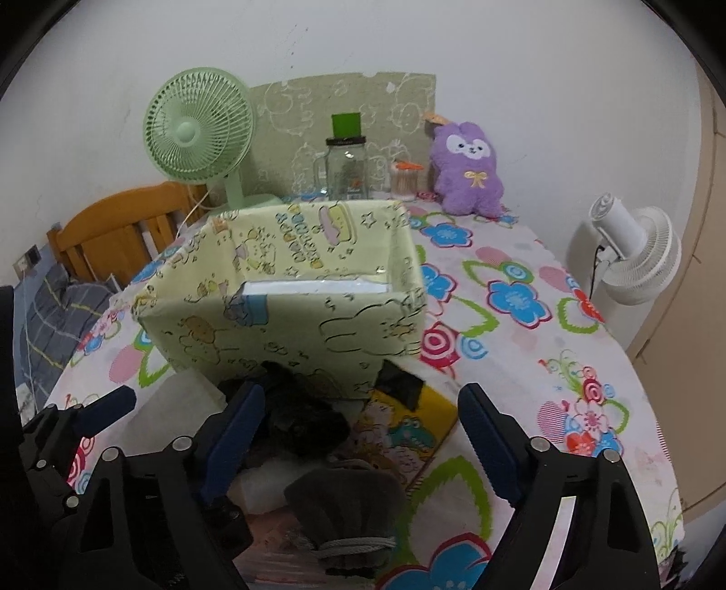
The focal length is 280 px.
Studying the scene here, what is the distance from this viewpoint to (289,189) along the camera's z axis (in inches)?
23.69

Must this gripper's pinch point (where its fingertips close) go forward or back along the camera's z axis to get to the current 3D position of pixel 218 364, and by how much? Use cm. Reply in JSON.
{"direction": "forward", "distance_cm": 4.4}

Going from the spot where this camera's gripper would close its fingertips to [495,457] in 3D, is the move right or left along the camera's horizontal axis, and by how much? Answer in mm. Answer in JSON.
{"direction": "right", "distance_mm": 41}

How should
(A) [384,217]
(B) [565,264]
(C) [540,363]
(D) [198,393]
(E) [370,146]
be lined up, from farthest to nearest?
(B) [565,264] → (E) [370,146] → (A) [384,217] → (C) [540,363] → (D) [198,393]

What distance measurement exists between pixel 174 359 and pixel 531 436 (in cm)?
27.1

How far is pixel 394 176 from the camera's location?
1.661ft

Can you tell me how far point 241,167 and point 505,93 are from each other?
0.638 meters

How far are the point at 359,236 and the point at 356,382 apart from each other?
14.9cm

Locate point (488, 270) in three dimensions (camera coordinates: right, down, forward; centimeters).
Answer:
(16.2, -5.2, 32.8)

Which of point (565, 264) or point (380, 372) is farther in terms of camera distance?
point (565, 264)

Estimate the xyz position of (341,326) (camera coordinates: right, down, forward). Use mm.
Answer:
(-10, 8, 149)

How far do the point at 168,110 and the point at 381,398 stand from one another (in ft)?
1.668

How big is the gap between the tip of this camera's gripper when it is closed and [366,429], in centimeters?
3.7

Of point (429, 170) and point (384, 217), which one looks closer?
point (384, 217)

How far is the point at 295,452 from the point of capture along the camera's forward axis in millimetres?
127

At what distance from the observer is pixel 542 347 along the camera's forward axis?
226mm

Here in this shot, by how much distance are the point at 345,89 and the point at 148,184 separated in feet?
1.916

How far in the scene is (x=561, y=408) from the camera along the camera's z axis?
0.174m

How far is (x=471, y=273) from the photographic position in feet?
1.059

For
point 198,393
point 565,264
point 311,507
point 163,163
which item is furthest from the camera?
point 565,264

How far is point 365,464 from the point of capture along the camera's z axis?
0.445ft

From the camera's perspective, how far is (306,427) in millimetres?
129

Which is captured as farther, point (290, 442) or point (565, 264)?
point (565, 264)

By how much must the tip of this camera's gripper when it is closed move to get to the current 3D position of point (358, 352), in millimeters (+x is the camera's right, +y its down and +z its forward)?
(-2, -12, 34)

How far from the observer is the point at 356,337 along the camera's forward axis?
0.154m

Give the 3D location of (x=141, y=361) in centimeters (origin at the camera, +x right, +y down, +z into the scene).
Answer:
(-24.0, 5.5, 23.3)

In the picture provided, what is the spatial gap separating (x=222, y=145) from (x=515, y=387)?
0.497 m
